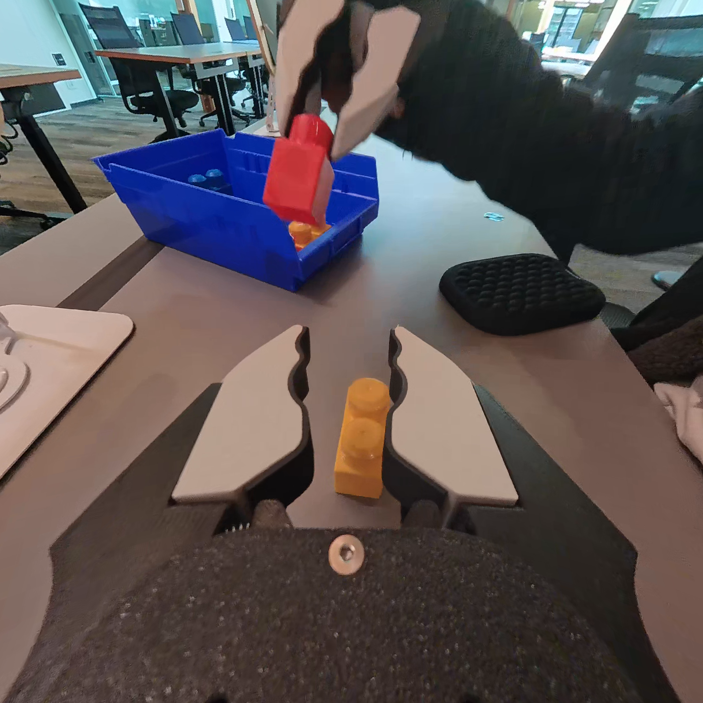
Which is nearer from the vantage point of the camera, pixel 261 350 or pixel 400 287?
pixel 261 350

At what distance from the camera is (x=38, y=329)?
0.960 ft

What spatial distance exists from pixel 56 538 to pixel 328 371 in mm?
208

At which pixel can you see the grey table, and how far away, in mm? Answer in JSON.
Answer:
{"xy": [437, 213], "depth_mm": 536}

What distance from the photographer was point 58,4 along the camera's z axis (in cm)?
393.0

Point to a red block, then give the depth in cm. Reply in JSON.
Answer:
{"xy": [298, 178], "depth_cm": 17.6}

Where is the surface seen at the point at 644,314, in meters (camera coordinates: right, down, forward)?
(0.311, -0.039, 0.313)

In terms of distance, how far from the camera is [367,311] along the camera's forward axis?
0.337 meters

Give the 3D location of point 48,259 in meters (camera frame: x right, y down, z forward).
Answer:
(-0.396, -0.121, 0.386)

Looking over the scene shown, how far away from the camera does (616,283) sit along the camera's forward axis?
1.688m

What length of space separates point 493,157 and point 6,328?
19.29 inches

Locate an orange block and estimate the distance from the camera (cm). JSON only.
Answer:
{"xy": [363, 437], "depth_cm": 17.0}

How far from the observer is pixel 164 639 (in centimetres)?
4.0

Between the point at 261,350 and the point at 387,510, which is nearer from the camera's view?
the point at 261,350

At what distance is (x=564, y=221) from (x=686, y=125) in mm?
101

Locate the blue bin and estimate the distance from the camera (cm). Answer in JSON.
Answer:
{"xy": [213, 224], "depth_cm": 33.2}

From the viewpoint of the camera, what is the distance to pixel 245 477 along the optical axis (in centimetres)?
6.4

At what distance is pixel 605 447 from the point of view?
23.3cm

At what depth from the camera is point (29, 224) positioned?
191.3cm

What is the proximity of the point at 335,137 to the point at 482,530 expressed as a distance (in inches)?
8.25

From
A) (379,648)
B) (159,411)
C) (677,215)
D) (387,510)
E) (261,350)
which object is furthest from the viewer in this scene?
(677,215)
